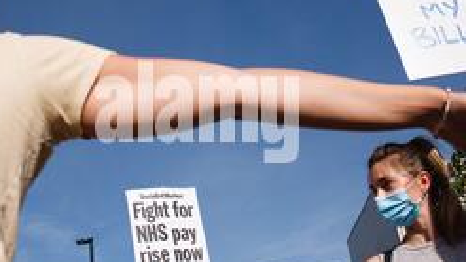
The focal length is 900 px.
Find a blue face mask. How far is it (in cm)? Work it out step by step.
Position in the image: (398, 207)
Opposite edges: (376, 202), (417, 213)
Size in pixels = √((417 - 376)² + (213 - 202)²) = 42 px
Real size ≈ 10.3 cm
Depth = focal length × real size / size in pixels = 900 × 10.3 / 42 = 220.7 cm
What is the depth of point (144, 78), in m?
1.15
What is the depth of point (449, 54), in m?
2.64
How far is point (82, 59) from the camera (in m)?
1.16
